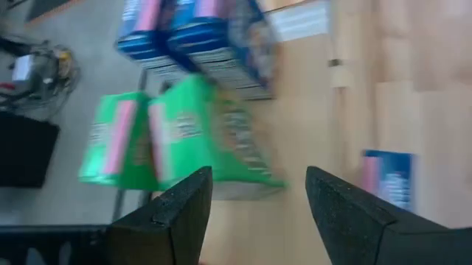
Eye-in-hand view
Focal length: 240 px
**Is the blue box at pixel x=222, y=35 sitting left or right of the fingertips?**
left

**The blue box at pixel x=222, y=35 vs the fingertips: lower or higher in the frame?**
higher

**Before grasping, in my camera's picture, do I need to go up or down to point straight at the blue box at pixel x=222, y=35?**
up

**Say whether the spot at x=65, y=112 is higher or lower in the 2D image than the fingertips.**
higher

